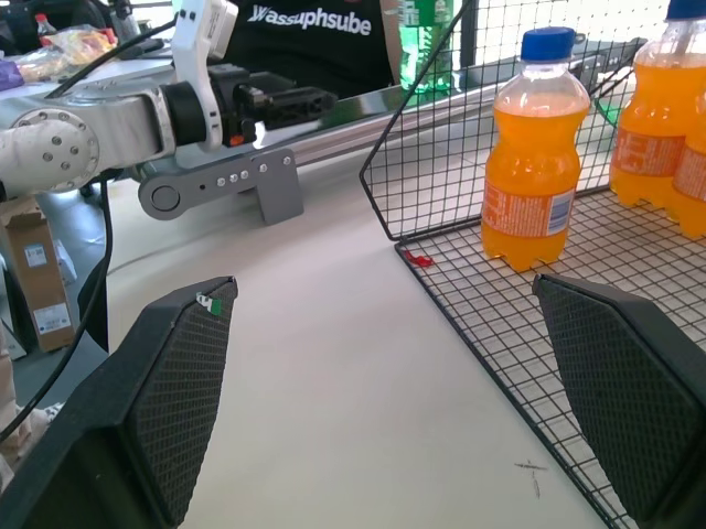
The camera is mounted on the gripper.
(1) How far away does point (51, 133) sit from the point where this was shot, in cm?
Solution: 28.5 cm
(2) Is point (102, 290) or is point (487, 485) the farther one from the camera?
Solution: Point (102, 290)
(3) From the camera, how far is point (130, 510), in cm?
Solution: 6.0 cm
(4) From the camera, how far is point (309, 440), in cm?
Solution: 22.7 cm
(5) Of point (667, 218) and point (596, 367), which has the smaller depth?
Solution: Point (596, 367)
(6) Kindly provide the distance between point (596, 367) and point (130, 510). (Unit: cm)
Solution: 7.9 cm
